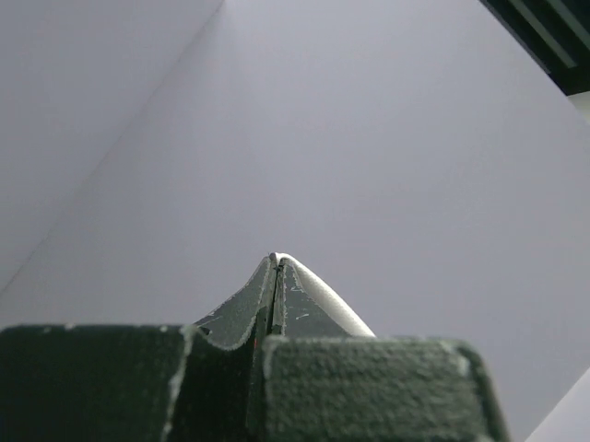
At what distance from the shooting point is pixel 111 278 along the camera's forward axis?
0.726m

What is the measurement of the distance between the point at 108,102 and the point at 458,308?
717 millimetres

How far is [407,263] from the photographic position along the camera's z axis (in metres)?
0.680

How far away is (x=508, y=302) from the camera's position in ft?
2.208

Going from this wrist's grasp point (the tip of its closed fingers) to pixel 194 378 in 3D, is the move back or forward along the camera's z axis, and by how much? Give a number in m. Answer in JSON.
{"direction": "back", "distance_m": 0.110}

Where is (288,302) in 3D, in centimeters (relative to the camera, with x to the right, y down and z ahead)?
(-0.1, 2.1, 9.6)

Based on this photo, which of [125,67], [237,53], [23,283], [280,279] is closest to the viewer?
[280,279]

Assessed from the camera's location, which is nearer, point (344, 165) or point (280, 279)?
point (280, 279)

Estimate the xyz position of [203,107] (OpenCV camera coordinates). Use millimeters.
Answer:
(-170, -218, 675)

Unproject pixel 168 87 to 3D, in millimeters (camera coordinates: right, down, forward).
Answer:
(-234, -253, 670)

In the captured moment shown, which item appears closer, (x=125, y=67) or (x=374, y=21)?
(x=125, y=67)

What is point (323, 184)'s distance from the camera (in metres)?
0.684

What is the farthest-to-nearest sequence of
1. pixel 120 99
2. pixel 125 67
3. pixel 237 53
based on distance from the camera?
pixel 237 53 > pixel 120 99 > pixel 125 67

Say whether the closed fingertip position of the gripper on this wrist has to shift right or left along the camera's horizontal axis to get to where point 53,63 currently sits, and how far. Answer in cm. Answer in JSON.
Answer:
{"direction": "left", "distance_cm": 29.2}

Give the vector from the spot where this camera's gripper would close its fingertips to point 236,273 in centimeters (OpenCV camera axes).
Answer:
(-10.9, 8.4, 57.8)

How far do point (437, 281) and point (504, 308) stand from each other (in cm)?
13.7

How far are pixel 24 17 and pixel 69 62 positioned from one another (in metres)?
0.083

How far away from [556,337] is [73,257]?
95.0 centimetres

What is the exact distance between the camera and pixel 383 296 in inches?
27.12

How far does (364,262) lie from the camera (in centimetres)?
68.6

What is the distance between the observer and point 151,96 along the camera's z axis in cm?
67.4

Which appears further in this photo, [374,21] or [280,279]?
[374,21]

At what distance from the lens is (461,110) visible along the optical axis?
0.638 m

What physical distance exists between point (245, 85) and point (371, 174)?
28.7 centimetres

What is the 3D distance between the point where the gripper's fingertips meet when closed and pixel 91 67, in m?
0.503

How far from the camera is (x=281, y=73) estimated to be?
2.161 feet

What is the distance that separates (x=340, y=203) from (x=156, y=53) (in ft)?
1.361
